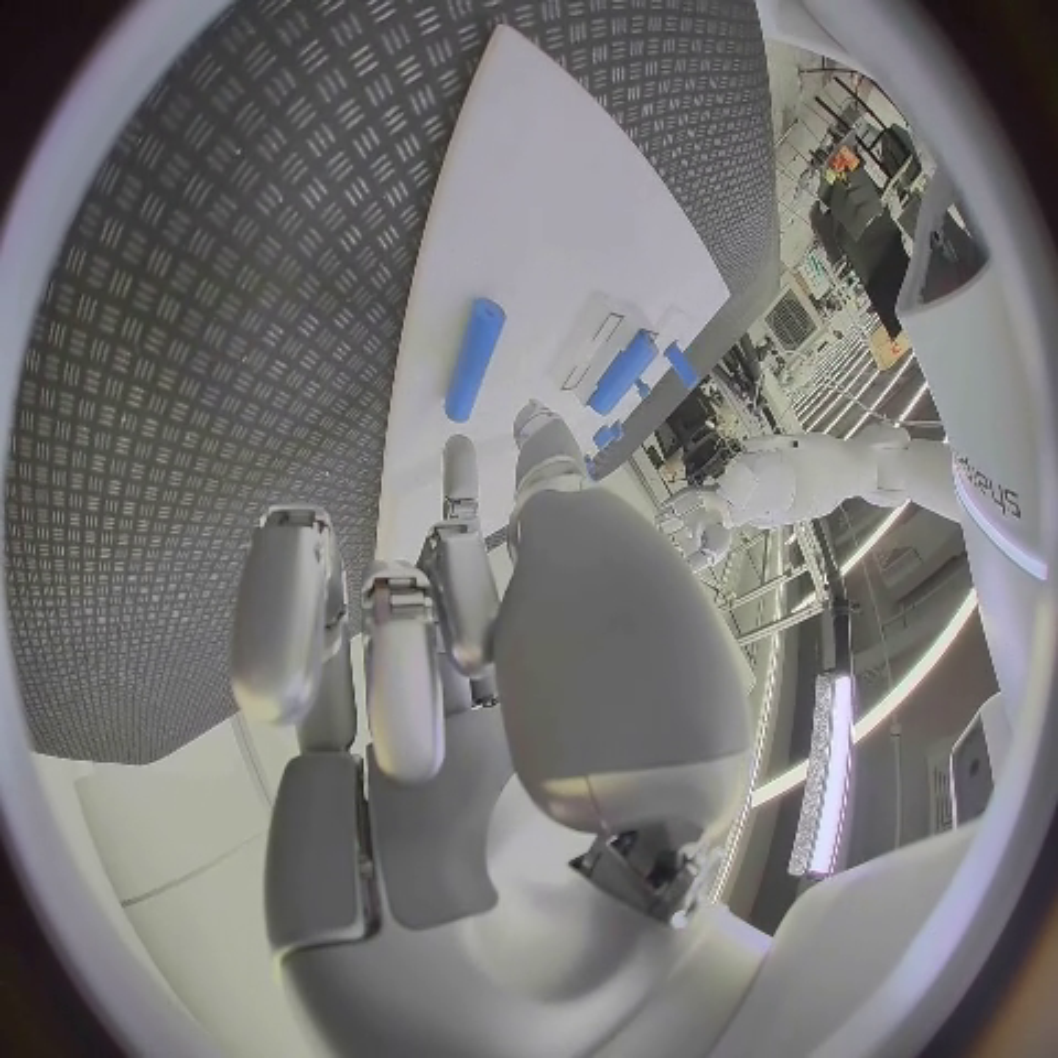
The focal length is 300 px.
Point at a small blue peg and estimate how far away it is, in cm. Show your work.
Position in the image: (474, 355)
Edges: (451, 420), (491, 301)
Size in the image = √((491 − 451)² + (420 − 301)²) = 126 px
True size ≈ 5.0 cm
Depth = focal length × true size / size in the image = 300 × 5.0 / 126 = 11.9 cm
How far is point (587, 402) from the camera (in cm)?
22.7
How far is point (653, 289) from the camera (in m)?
0.17
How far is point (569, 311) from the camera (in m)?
0.15
